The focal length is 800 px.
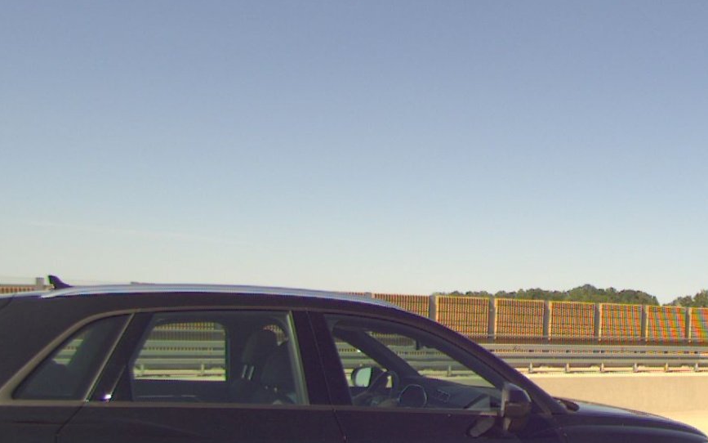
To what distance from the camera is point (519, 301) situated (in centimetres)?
2459

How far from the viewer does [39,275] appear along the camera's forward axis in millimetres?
20529

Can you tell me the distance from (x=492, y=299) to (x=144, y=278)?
979 cm

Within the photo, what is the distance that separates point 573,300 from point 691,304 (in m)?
5.18

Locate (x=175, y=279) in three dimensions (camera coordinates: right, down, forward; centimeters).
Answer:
(-429, 150, 2140)

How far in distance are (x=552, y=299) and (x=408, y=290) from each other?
5.02 metres

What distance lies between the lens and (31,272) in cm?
2039

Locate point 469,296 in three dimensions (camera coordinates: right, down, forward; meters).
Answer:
(3.52, 2.17, 24.05)

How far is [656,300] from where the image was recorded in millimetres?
26517

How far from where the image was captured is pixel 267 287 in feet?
72.4

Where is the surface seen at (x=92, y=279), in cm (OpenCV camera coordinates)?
(-601, 142, 2067)

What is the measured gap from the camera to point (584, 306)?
2537 centimetres

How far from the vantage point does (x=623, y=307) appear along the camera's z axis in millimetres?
26036

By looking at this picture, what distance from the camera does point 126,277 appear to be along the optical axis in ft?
69.4

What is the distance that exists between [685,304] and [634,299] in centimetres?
239

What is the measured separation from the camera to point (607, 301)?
25.8 meters
